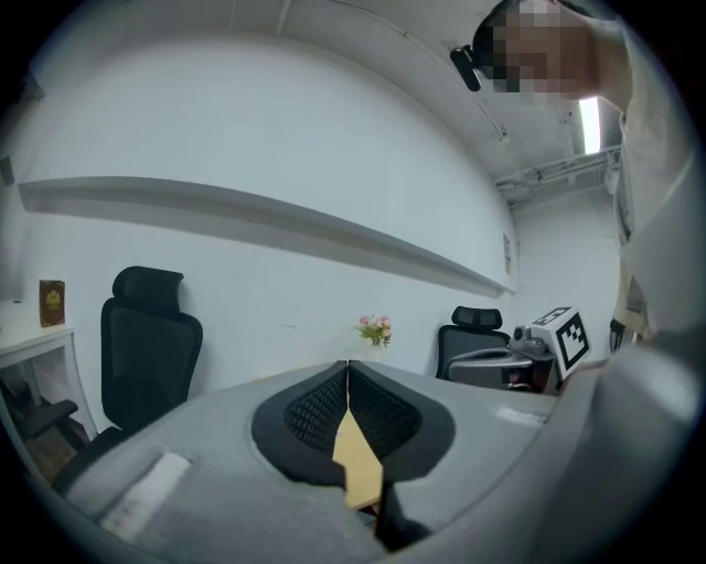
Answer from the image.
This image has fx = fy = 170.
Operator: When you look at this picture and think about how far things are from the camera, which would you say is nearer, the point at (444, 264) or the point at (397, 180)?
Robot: The point at (397, 180), it seems.
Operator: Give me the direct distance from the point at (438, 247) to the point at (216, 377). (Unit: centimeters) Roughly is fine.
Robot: Close to 144 centimetres.
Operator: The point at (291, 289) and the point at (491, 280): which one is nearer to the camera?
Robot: Looks like the point at (291, 289).
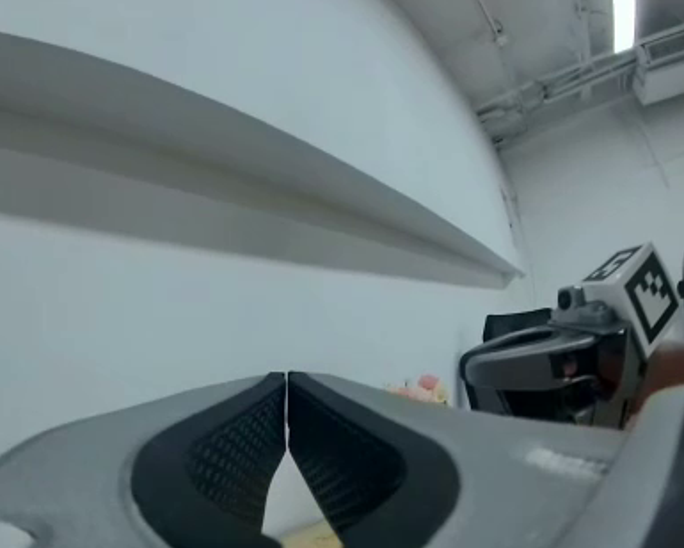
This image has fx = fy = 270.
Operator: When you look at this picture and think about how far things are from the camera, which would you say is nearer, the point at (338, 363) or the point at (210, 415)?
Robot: The point at (210, 415), it seems.
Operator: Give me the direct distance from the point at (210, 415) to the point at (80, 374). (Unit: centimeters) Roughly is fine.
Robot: Close to 37 centimetres.
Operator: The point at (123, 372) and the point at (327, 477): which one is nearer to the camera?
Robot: Looks like the point at (327, 477).
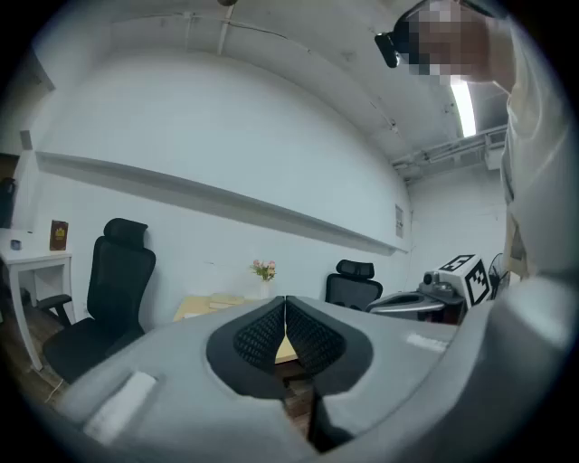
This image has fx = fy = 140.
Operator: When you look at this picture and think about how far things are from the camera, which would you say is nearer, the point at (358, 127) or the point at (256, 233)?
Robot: The point at (256, 233), it seems.
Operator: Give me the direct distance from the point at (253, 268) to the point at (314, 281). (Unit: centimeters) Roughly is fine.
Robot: Close to 69 centimetres.
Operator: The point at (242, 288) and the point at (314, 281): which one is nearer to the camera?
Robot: Looks like the point at (242, 288).
